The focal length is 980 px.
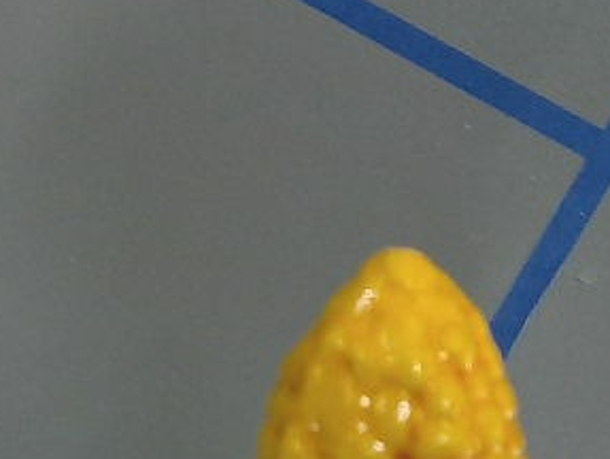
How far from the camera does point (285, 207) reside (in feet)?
1.031

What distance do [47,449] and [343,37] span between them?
0.169 meters

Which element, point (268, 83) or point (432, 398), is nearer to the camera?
point (432, 398)

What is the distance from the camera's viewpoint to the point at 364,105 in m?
0.307

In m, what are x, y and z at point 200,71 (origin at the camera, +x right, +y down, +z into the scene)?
(-0.033, -0.051, 0.310)

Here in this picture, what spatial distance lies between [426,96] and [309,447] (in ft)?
0.477

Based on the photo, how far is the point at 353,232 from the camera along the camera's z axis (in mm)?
313

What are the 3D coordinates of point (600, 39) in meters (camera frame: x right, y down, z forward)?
(0.090, -0.058, 0.297)

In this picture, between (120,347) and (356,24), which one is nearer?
(356,24)

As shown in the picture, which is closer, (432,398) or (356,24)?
(432,398)

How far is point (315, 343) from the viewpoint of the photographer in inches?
7.81

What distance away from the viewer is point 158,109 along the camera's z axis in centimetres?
31.3

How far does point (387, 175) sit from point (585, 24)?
0.076 meters

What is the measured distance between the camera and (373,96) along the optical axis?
306mm

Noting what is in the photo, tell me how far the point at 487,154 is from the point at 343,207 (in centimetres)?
4.8

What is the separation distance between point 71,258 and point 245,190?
63 millimetres

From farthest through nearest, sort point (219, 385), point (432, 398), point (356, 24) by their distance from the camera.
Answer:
point (219, 385) > point (356, 24) > point (432, 398)

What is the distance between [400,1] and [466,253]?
0.082m

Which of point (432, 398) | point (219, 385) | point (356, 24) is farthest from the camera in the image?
point (219, 385)

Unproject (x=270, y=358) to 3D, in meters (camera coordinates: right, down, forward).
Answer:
(-0.011, 0.041, 0.322)

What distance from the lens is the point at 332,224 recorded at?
313 mm

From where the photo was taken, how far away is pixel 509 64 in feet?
0.986

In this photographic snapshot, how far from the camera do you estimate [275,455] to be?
0.196 meters
